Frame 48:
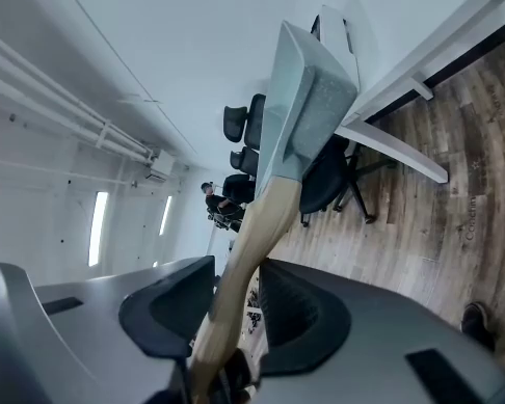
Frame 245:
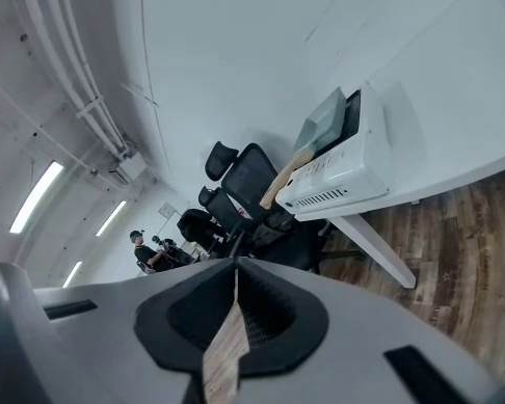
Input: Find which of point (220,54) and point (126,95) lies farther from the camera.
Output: point (126,95)
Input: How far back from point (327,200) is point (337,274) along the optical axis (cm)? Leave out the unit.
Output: 72
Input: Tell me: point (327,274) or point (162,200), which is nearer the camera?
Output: point (327,274)
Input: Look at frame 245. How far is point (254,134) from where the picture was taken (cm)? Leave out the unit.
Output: 114
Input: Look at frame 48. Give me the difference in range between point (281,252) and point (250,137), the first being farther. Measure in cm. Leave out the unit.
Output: 136
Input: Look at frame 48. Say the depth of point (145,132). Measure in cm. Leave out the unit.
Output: 268
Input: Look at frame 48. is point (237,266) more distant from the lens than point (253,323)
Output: no
